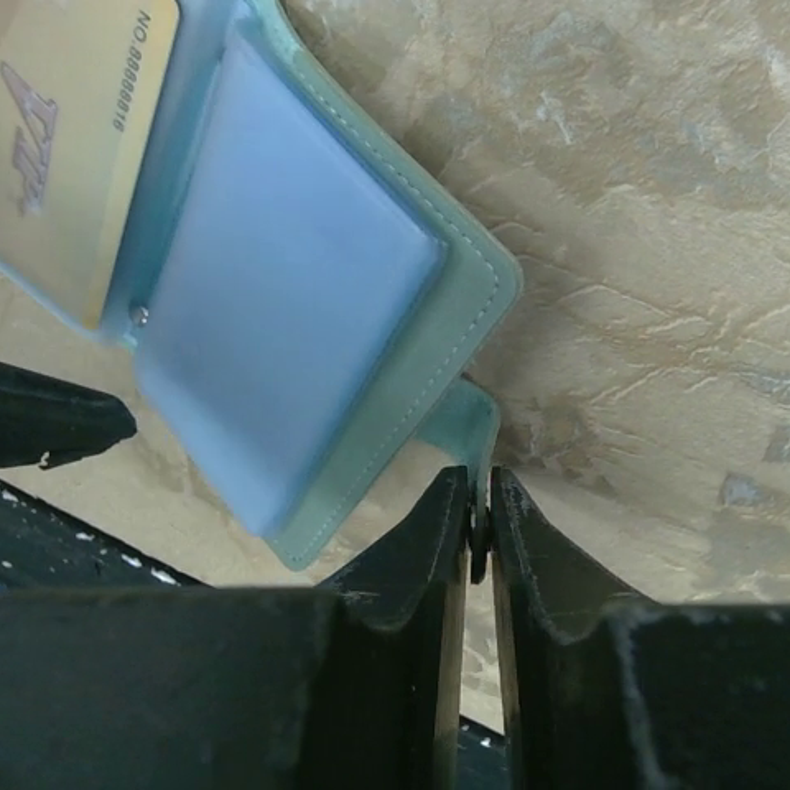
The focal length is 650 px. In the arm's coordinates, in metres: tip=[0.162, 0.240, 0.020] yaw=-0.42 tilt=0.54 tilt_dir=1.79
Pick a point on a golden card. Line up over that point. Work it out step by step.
Golden card: at (51, 81)
Going straight down, the gripper lands at: (477, 482)
Error right in the picture ≈ -0.092 m
Error up in the picture ≈ 0.084 m
Picture right, in the arm's axes = (cos(yaw), sin(yaw)) = (cos(-0.42), sin(-0.42)) = (0.913, -0.408)
Picture up, in the arm's axes = (-sin(yaw), cos(yaw)) = (0.408, 0.913)
Move = error right · picture right + error up · picture up = -0.092 · (0.913, -0.408) + 0.084 · (0.408, 0.913) = (-0.050, 0.114) m
Goal = tip + move = (0.162, 0.240) + (-0.050, 0.114) = (0.112, 0.354) m
Distance to move = √((-0.050)² + 0.114²) = 0.124 m
Lined up already (within 0.02 m)? 0.124 ≥ 0.02, so no
